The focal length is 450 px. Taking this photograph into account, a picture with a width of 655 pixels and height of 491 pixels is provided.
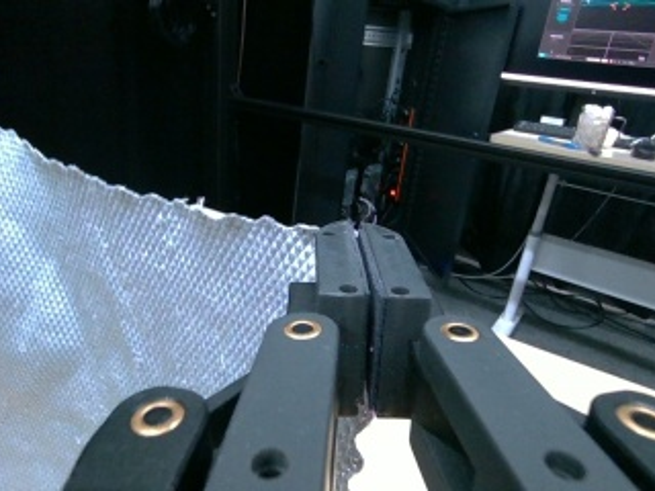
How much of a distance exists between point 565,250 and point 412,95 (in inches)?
38.52

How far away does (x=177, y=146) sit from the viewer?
1.539m

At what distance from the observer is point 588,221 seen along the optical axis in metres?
1.714

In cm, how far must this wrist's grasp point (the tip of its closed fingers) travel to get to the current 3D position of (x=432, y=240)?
174.4

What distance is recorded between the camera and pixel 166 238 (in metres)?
0.149

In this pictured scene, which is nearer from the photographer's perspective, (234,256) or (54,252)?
(234,256)

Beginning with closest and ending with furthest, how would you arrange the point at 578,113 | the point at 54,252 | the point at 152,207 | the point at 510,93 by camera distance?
the point at 152,207 → the point at 54,252 → the point at 578,113 → the point at 510,93

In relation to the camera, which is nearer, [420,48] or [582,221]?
[582,221]

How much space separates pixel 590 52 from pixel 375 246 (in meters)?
1.546

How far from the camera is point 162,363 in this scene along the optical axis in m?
0.154

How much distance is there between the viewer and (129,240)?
0.526 ft

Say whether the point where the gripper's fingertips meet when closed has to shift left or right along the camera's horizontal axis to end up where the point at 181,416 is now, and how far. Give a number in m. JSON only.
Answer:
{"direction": "left", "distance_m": 0.025}

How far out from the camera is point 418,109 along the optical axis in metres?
2.031

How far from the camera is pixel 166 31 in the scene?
1.359 meters

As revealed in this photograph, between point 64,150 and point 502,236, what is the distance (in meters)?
1.696

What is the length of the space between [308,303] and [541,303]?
2009 mm

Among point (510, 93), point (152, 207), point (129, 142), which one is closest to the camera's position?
point (152, 207)

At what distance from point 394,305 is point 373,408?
21mm

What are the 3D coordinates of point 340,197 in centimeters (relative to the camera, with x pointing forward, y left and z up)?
(169.9, -5.0, 18.3)

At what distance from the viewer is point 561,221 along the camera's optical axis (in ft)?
5.716

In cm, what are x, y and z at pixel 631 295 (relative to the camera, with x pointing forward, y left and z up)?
(145.0, -98.3, -16.2)

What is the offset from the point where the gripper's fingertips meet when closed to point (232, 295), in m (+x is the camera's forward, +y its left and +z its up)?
(0.013, 0.033, -0.008)

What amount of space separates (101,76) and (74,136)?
0.193 metres

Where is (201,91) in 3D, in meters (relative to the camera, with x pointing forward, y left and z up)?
(1.532, 0.437, 0.537)

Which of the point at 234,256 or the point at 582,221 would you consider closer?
the point at 234,256

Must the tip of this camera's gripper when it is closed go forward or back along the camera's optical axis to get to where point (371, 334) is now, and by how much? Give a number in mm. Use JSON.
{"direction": "back", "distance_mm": 29}

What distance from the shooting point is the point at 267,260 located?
113 millimetres
